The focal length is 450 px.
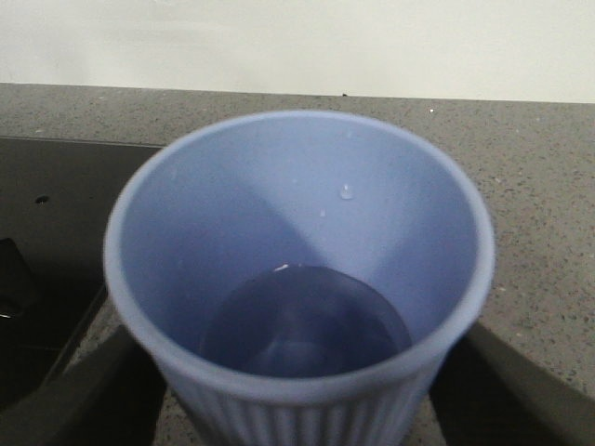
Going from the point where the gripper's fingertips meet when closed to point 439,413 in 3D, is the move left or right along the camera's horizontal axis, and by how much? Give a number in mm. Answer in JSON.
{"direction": "right", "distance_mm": 32}

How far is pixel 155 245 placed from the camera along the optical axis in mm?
105

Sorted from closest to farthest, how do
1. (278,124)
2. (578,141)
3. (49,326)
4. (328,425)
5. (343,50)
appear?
(328,425)
(278,124)
(49,326)
(578,141)
(343,50)

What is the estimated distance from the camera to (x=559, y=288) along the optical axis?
8.79 inches

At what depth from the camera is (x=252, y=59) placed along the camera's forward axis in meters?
0.385

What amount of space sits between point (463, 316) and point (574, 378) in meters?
0.145

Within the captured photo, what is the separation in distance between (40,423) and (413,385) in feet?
0.184

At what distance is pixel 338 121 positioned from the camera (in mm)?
122

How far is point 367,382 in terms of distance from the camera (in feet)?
0.220

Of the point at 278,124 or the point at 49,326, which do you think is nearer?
the point at 278,124

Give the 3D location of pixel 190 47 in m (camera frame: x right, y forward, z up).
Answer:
(-0.093, 0.384, 0.139)

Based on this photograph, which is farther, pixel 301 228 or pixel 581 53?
pixel 581 53

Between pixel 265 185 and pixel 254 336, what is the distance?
0.150 ft

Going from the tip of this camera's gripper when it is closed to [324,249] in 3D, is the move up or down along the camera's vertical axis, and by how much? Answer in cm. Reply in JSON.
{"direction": "up", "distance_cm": 2.0}

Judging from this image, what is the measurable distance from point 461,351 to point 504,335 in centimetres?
12.5

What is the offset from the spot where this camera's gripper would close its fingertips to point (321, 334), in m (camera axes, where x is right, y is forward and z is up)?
(0.005, 0.021, -0.005)

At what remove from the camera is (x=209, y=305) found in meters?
0.133

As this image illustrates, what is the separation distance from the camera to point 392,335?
128 millimetres

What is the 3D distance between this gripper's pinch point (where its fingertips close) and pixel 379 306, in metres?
0.030

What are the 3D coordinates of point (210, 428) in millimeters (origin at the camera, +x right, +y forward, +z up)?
(-16, 84, -39)

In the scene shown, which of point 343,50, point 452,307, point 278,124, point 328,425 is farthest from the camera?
point 343,50

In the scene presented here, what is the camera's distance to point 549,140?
332mm

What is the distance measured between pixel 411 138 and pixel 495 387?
5.9cm

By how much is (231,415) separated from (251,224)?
69 millimetres

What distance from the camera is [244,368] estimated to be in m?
0.130

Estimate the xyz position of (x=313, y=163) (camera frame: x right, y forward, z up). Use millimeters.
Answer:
(4, 130, 14)

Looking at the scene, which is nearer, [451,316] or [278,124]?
[451,316]
